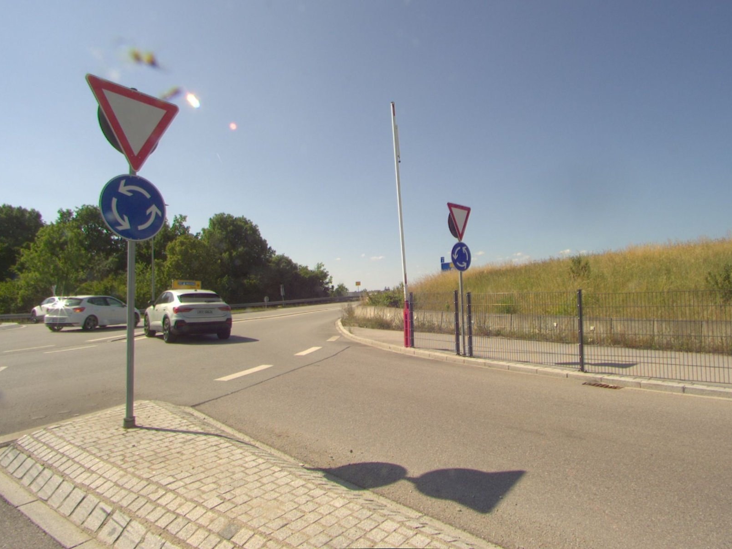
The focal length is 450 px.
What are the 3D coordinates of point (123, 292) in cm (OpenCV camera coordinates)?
(-2321, 163, 4432)

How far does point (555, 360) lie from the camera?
9.06 meters

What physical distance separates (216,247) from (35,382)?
5597 centimetres

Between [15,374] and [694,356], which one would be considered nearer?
[15,374]

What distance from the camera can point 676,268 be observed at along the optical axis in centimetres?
1676

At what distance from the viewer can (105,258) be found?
52.5m

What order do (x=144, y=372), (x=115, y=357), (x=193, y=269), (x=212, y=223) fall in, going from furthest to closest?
(x=212, y=223) → (x=193, y=269) → (x=115, y=357) → (x=144, y=372)

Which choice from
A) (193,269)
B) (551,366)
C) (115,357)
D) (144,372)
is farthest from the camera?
(193,269)

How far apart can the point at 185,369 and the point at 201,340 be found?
5.62m

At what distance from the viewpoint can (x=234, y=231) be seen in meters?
65.8

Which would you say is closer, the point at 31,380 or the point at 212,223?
the point at 31,380

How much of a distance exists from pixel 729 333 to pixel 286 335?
12252mm

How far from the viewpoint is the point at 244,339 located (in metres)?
13.9

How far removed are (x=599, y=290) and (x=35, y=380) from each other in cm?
1731

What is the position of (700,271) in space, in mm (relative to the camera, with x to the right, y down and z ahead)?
(12076, -129, 15648)

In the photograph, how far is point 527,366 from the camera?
7792mm

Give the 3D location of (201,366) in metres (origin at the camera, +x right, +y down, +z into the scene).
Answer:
(-3.15, 1.70, 8.73)

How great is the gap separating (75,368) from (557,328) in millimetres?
11720

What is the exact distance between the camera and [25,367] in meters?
9.19

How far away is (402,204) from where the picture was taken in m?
11.2

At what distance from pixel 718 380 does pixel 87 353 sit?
509 inches

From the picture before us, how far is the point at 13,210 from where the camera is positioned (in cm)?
5852

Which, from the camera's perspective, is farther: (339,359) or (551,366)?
(339,359)
